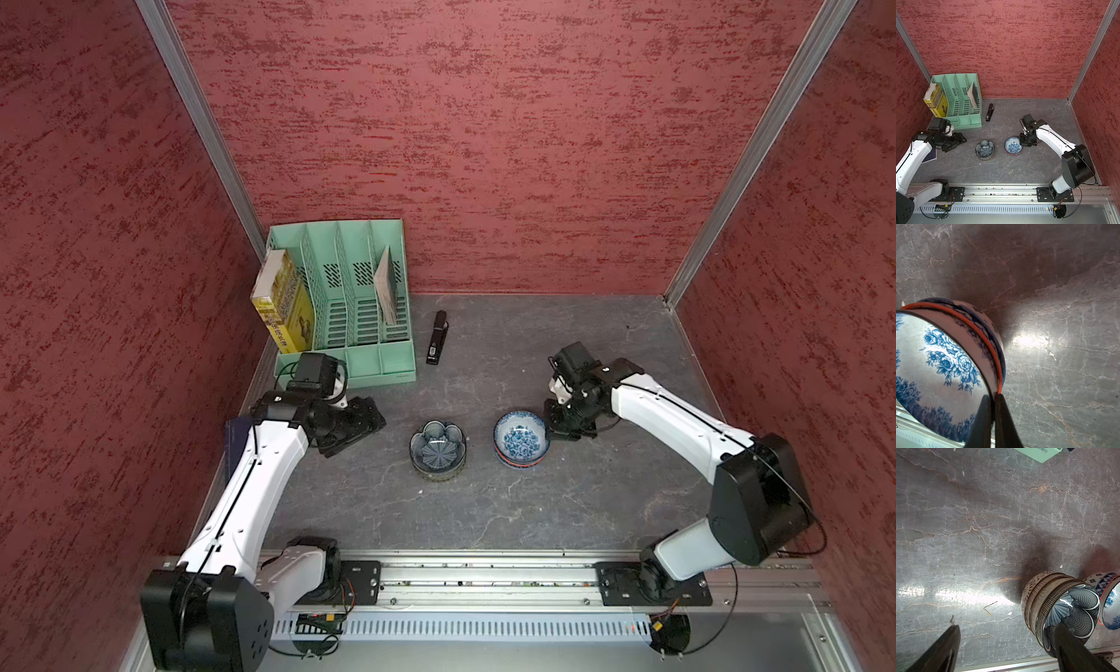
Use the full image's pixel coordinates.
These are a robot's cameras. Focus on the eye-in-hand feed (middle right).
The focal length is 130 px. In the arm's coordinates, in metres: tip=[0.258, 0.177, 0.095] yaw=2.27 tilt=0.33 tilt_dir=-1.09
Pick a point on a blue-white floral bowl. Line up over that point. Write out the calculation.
Blue-white floral bowl: at (937, 357)
Going straight down, the gripper lands at: (1014, 342)
Error right in the image ≈ -0.080 m
Error up in the image ≈ -0.007 m
Image right, in the arm's axes = (cos(yaw), sin(yaw)) = (cos(2.27), sin(2.27)) = (-0.644, 0.765)
Image up, in the arm's axes = (-sin(yaw), cos(yaw)) = (-0.765, -0.644)
Move = error right × image right + error up × image up = -0.080 × (-0.644, 0.765) + (-0.007) × (-0.765, -0.644) = (0.057, -0.057) m
Target = tip + move = (0.258, 0.177) + (0.057, -0.057) = (0.315, 0.120) m
Length of the move = √(0.057² + (-0.057)²) = 0.081 m
Lined up to begin with (within 0.02 m)? 0.081 ≥ 0.02, so no
